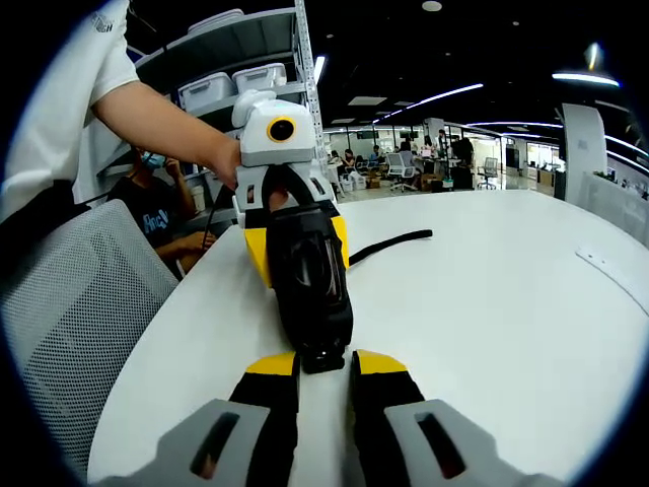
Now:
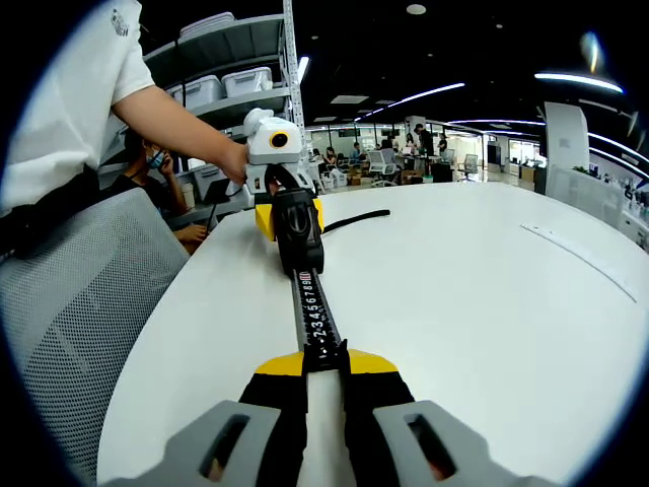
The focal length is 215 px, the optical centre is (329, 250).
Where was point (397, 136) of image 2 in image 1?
[415, 138]
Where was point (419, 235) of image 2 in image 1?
[476, 272]
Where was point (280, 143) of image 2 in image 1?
[283, 135]
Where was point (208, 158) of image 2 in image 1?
[198, 160]
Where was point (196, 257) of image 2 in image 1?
[183, 286]
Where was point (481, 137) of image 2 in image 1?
[499, 140]
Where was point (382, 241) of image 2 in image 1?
[431, 283]
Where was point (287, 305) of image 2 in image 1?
hidden
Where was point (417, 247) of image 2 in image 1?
[478, 293]
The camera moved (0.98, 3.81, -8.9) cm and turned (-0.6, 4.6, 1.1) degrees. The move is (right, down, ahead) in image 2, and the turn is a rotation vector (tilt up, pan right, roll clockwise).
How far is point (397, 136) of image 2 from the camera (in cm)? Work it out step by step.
In image 1: (415, 138)
Lens distortion: too large to triangulate
Estimated depth ≈ 531.9 cm
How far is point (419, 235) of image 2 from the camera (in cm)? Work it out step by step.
In image 1: (476, 272)
Lens distortion: too large to triangulate
Estimated depth ≈ 28.4 cm
